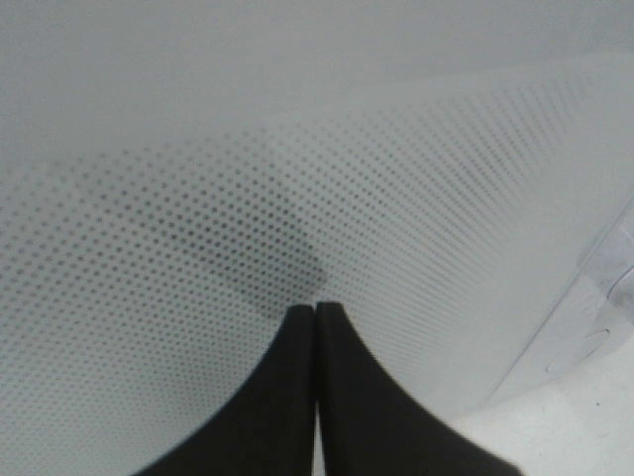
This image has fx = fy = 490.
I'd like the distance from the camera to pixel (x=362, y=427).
about 6.8 centimetres
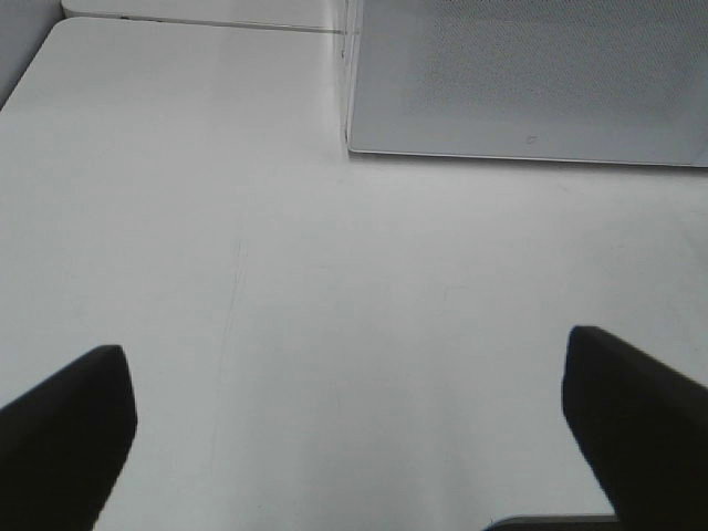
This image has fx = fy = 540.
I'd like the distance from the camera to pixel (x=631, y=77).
about 48.1 centimetres
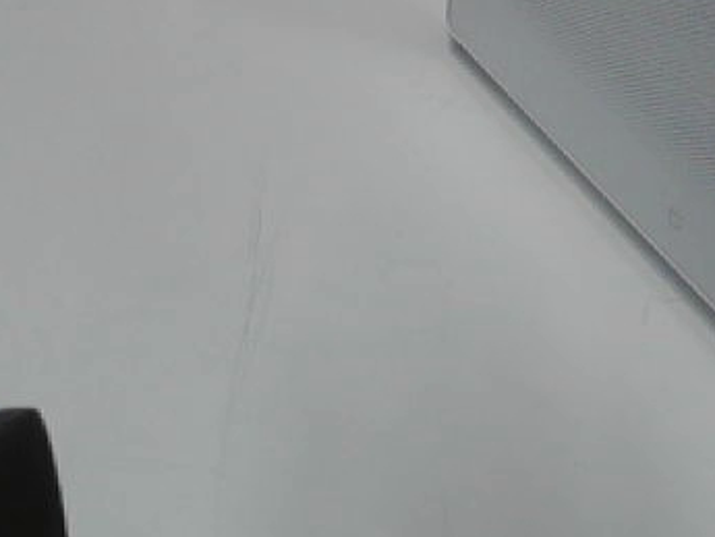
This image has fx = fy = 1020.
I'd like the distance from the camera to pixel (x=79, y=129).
about 51.2 centimetres
